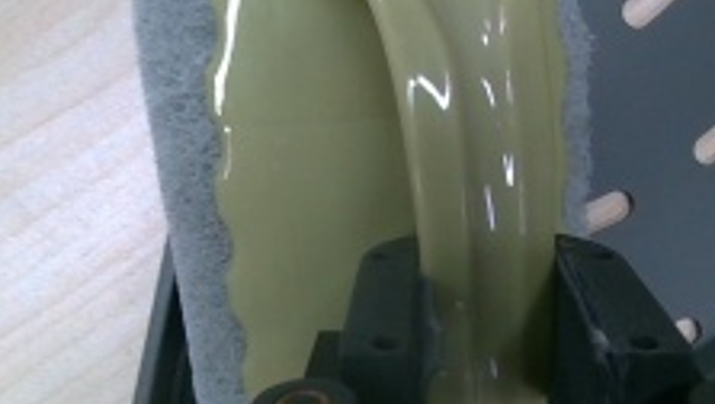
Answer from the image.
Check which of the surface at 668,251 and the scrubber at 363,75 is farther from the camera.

The surface at 668,251.

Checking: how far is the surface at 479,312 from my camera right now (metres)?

Estimated at 0.100 metres.

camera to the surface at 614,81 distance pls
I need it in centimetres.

Approximately 17.5 centimetres.

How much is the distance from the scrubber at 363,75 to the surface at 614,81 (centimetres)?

It's about 8.3 centimetres.

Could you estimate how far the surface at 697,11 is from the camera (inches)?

Somewhere near 6.8 inches.

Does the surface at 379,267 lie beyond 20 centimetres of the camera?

no

